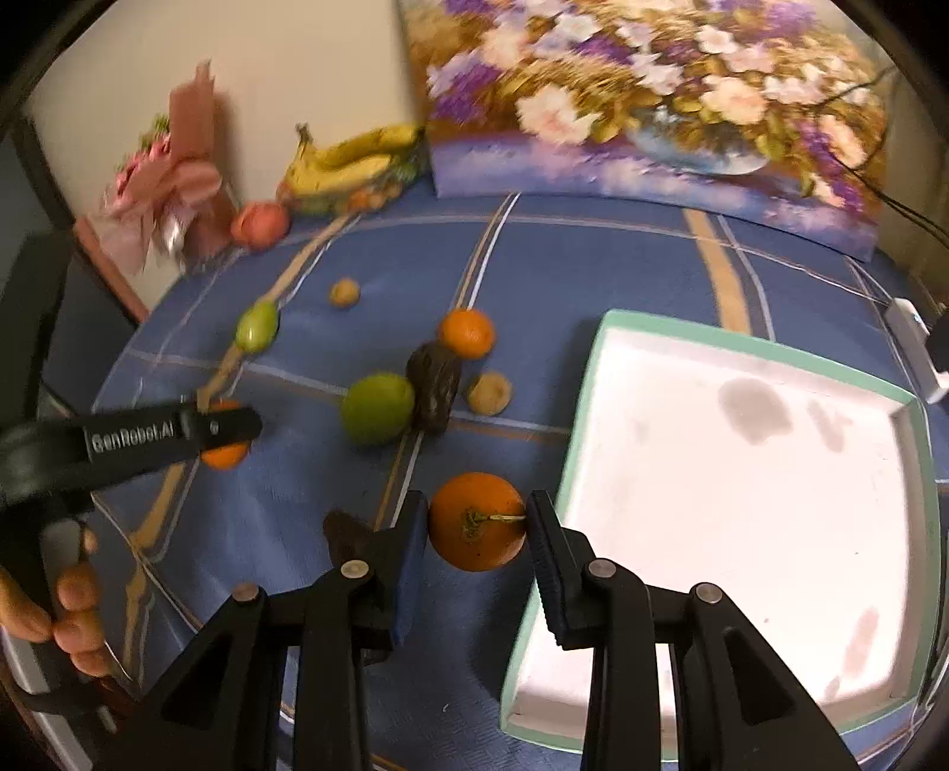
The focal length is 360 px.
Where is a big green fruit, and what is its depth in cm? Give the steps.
Location: (377, 405)
Endpoints: (377, 373), (377, 443)
Span in pixels = 443 - 373 = 70 px
True span ~ 4.1 cm
Distance from the camera = focal length * true span / span in pixels = 360 * 4.1 / 70 = 21.1 cm
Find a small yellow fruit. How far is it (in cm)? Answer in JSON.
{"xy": [344, 295], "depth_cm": 29.5}
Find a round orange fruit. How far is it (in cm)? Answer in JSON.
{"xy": [475, 515], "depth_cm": 11.1}
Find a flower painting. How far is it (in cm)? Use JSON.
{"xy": [522, 124], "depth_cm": 30.3}
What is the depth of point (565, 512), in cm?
16.7
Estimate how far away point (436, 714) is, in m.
0.134
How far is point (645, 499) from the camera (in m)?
0.174
